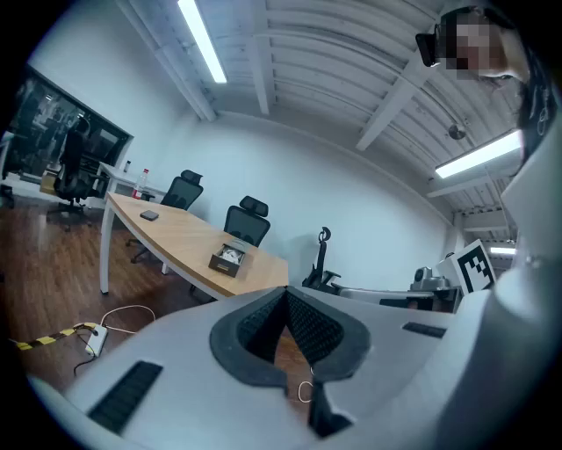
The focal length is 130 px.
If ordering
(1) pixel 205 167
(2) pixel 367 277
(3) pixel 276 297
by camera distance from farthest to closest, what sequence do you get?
(1) pixel 205 167 → (2) pixel 367 277 → (3) pixel 276 297

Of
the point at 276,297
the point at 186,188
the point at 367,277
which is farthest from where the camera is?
the point at 367,277

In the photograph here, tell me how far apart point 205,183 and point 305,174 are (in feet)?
5.45

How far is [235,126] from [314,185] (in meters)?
1.83

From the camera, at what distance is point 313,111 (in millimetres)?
1794

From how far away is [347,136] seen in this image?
1.87 meters

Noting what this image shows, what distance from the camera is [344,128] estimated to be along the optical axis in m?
1.87

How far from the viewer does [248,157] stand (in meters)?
2.03

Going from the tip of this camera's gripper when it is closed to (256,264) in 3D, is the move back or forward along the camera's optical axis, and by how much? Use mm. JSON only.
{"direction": "forward", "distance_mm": 621}

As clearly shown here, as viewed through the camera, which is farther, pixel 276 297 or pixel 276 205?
pixel 276 205

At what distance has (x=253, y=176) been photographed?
2014 mm

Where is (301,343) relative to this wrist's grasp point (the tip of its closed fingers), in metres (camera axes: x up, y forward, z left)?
(-0.033, -0.034, -0.006)

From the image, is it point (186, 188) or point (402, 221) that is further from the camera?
point (402, 221)

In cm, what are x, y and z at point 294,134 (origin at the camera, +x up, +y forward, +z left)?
(150.6, 201.1, -20.3)

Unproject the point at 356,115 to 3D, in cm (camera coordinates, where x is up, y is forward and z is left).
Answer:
(163.4, 152.4, -112.5)

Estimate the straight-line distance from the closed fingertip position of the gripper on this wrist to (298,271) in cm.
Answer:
194.2

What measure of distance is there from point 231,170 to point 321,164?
1476mm

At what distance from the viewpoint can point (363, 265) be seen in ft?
6.17

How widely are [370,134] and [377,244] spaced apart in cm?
169.7

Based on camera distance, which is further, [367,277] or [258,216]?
[367,277]

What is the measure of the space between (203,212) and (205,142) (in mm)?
1336

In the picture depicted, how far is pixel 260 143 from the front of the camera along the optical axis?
2.03 meters

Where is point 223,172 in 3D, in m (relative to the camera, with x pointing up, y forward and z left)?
(0.845, 2.029, 0.987)

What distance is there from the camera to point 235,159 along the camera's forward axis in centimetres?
203.2

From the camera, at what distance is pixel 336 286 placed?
1.30 metres

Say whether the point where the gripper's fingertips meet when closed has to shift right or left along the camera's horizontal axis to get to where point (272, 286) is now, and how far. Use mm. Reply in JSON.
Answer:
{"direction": "left", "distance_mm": 52}

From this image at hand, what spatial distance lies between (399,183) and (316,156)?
5.249ft
